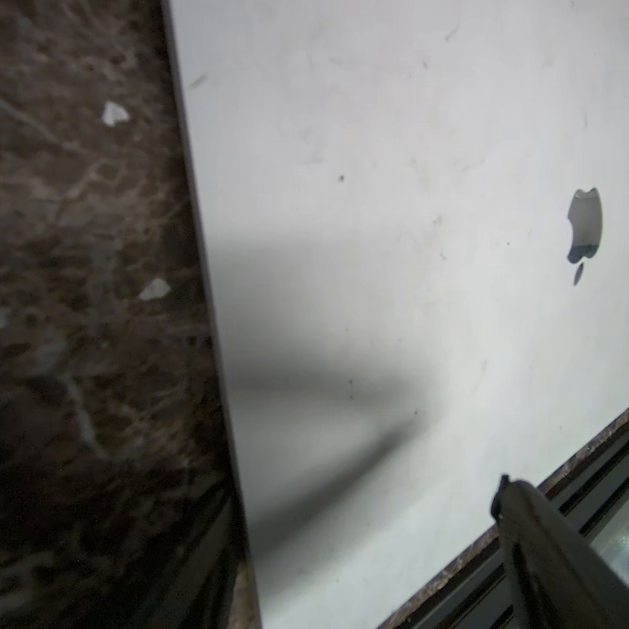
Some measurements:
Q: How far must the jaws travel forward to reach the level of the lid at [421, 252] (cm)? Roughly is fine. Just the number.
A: 4
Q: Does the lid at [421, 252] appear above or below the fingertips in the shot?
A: Above
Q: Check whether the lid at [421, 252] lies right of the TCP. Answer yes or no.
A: Yes
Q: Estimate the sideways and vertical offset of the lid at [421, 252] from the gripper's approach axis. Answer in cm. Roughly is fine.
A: right by 2 and up by 5
